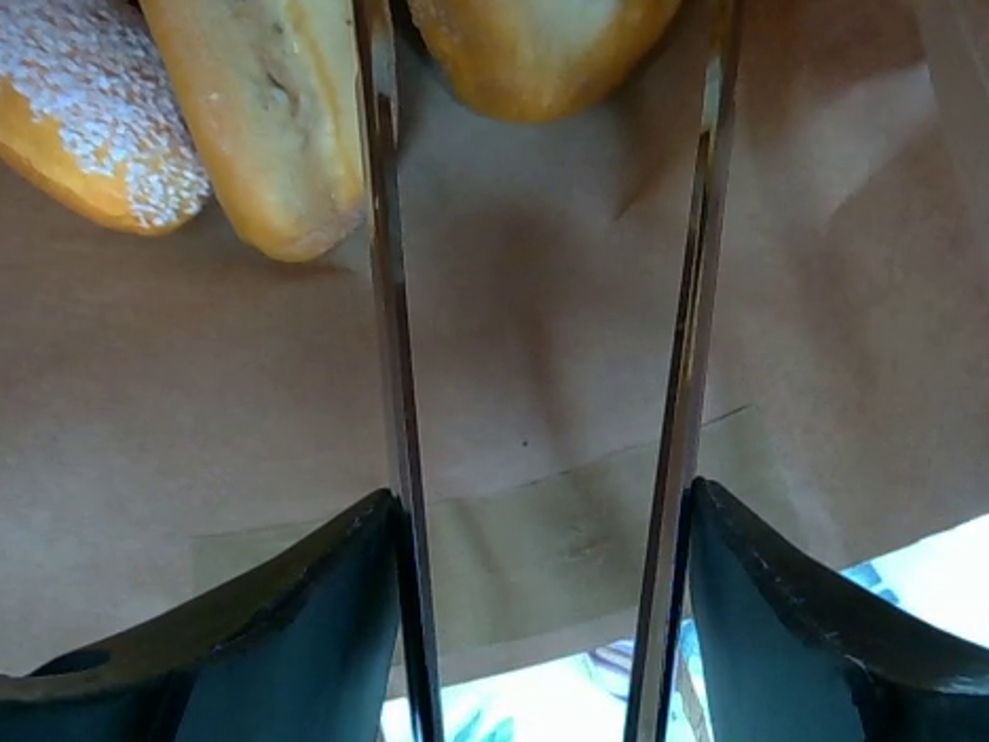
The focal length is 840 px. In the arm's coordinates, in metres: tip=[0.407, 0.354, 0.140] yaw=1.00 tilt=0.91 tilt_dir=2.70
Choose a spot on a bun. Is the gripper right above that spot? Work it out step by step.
Bun: pixel (45, 64)
Going straight down, the gripper lands at: (620, 465)
Error right in the picture ~ -0.128 m
Error up in the picture ~ 0.102 m
Picture right, in the arm's axes = (cos(yaw), sin(yaw)) = (cos(1.00), sin(1.00)) = (0.540, 0.841)
Picture up, in the arm's axes = (-sin(yaw), cos(yaw)) = (-0.841, 0.540)
Move = error right * picture right + error up * picture up = -0.128 * (0.540, 0.841) + 0.102 * (-0.841, 0.540) = (-0.155, -0.053) m
Goal = tip + move = (0.407, 0.354) + (-0.155, -0.053) = (0.252, 0.301) m
Length of the move = sqrt((-0.155)**2 + (-0.053)**2) = 0.164 m
Lined up (within 0.02 m)? 0.164 >= 0.02, so no
